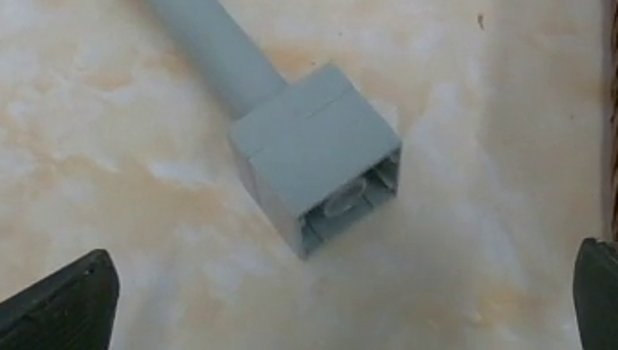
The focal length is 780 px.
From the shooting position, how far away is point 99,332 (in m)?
0.137

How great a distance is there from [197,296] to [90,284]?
0.234ft

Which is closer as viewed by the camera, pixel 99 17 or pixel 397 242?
pixel 397 242

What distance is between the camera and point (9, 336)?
102 millimetres

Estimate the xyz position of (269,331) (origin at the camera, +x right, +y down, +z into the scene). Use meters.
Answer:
(-0.010, 0.039, 0.196)

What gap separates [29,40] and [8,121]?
28 mm

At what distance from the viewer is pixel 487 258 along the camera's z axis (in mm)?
200

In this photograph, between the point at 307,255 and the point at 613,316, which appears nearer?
the point at 613,316

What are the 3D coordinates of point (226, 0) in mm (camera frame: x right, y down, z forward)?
(-25, -53, 239)

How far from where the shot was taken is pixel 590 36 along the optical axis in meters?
0.226

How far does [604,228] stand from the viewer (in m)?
0.201

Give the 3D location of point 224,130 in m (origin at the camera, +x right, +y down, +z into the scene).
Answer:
(-0.023, -0.012, 0.220)

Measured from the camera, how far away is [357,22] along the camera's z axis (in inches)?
9.16

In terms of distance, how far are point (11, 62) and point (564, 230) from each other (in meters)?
0.166

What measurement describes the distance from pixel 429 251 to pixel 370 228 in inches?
0.66

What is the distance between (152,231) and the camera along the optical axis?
0.687ft

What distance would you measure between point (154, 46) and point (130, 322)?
83 millimetres

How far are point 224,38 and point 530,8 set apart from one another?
0.310 ft

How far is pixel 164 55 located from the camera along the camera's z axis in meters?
0.232

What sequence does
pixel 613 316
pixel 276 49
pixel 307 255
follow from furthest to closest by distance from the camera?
1. pixel 276 49
2. pixel 307 255
3. pixel 613 316

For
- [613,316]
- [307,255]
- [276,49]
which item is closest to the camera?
[613,316]

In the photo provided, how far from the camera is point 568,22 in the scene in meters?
0.228
